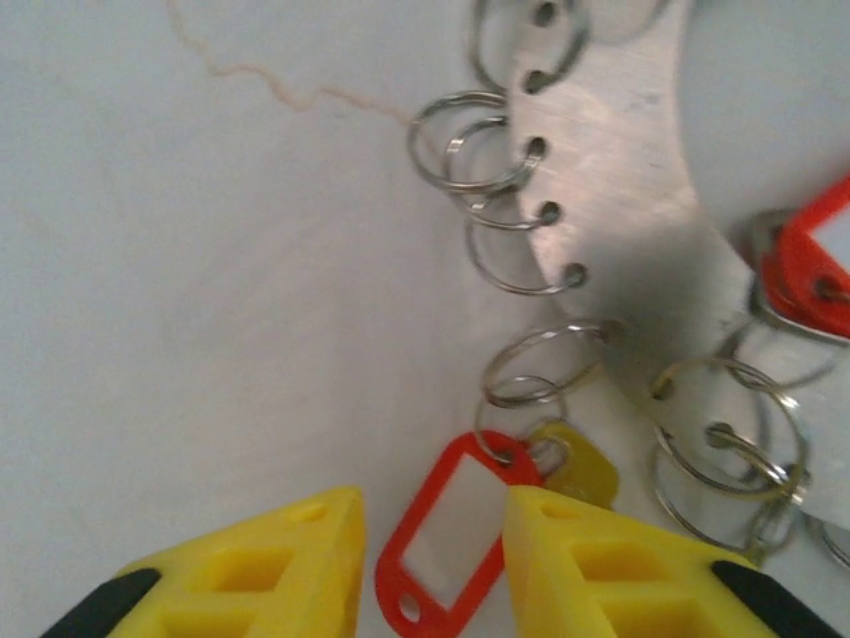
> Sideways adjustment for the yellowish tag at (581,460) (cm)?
2.7 right
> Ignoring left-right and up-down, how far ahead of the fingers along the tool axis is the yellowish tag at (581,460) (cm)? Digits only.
0.7
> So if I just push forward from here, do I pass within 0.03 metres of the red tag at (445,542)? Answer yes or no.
yes
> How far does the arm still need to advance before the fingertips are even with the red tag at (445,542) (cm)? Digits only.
0.8
